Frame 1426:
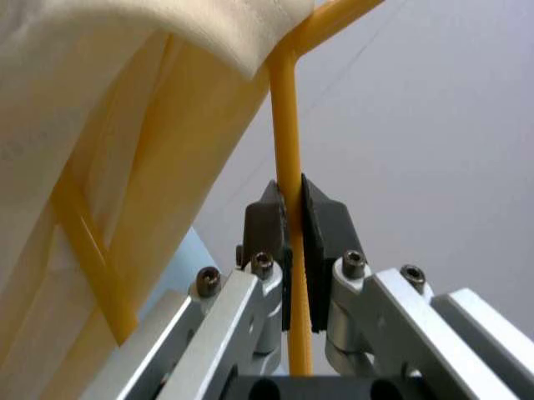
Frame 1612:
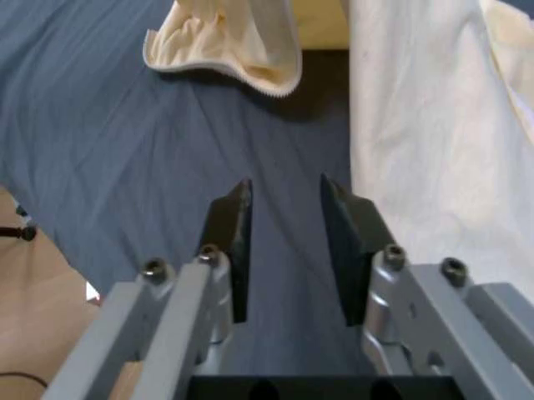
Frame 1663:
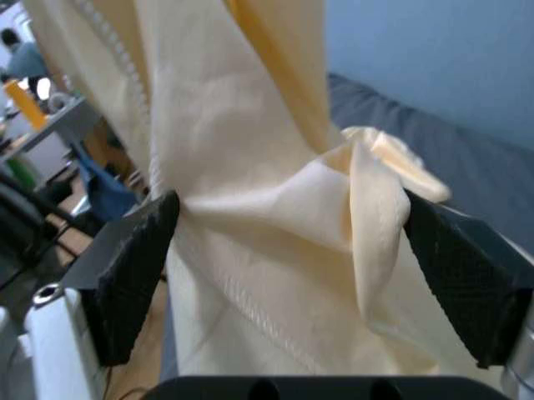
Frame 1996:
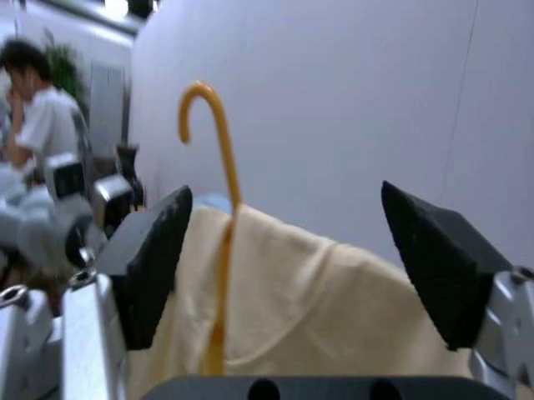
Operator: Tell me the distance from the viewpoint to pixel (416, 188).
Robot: Close to 53.0 centimeters.
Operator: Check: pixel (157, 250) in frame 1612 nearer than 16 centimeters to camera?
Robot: no
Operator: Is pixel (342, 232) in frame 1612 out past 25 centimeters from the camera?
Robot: no
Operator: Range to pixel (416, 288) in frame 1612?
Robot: Pixel (416, 288) in frame 1612 sits about 7.6 centimeters away.
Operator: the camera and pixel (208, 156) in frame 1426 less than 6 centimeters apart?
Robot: no
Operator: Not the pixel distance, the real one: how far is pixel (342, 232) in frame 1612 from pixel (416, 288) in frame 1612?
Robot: Close to 4.1 centimeters.
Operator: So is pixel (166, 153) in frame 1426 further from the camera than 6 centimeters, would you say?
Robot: yes
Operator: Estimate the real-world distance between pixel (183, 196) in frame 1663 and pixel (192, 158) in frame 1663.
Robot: I get 1.6 centimeters.
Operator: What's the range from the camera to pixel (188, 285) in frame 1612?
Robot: I'd say 7.9 centimeters.
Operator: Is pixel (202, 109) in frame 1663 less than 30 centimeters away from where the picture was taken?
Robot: yes
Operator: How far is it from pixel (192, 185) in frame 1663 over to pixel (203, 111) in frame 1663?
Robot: It's about 2.9 centimeters.
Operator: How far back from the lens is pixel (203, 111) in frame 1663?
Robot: 13.4 centimeters or so.
